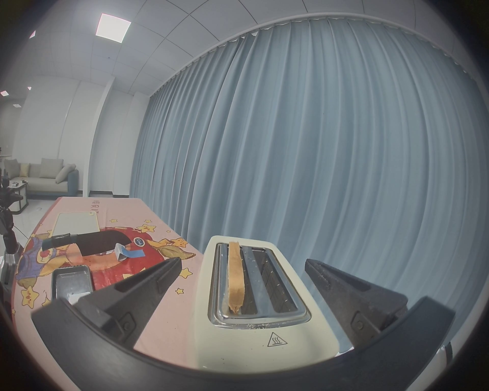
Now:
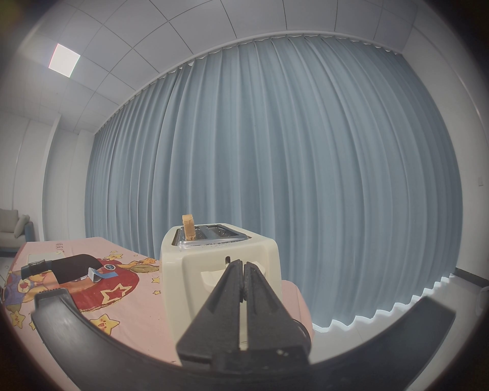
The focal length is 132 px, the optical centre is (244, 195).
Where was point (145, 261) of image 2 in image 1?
[176, 242]
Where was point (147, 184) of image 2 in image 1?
[195, 155]
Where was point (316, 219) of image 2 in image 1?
[362, 242]
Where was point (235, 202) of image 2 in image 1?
[283, 197]
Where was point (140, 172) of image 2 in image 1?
[190, 141]
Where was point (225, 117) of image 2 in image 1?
[290, 97]
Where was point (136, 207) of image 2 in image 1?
[180, 174]
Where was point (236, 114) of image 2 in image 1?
[303, 96]
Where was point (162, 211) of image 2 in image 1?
[205, 185]
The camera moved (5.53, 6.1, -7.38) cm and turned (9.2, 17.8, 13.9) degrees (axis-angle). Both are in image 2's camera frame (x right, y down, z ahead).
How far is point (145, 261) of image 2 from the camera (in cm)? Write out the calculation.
Match in image 1: (176, 242)
Lens distortion: too large to triangulate
Depth ≈ 39.8 cm
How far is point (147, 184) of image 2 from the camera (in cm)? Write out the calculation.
Match in image 1: (195, 155)
Lens distortion: too large to triangulate
Depth ≈ 110.3 cm
